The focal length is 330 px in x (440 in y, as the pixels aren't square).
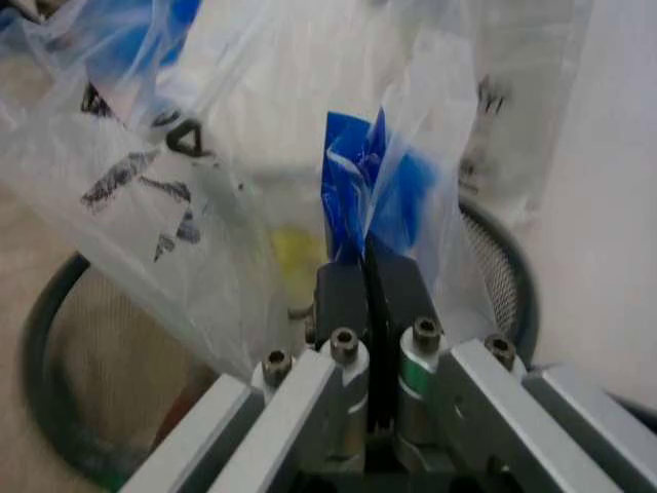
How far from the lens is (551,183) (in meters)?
0.370

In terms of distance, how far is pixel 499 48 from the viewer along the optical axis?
36.3cm

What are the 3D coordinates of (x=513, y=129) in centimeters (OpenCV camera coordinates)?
(21.6, -10.1, 37.5)

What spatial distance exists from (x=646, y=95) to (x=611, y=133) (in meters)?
0.033

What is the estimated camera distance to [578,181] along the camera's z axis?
35.7 centimetres

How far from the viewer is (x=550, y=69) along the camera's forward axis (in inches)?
13.55

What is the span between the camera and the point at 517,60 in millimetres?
357

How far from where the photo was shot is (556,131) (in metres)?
0.356

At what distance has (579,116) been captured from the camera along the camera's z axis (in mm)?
342

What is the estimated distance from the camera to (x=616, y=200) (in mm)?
343

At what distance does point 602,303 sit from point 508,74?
8.69 inches

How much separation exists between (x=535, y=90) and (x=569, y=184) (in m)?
0.086

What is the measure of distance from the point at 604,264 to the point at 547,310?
7.0 centimetres

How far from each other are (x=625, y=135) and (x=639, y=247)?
0.293 ft

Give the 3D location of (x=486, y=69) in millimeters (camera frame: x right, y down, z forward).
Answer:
(184, -152, 374)

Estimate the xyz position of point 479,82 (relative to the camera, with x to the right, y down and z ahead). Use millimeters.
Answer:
(180, -143, 380)

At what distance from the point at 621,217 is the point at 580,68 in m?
0.124

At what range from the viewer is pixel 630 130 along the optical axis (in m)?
0.324
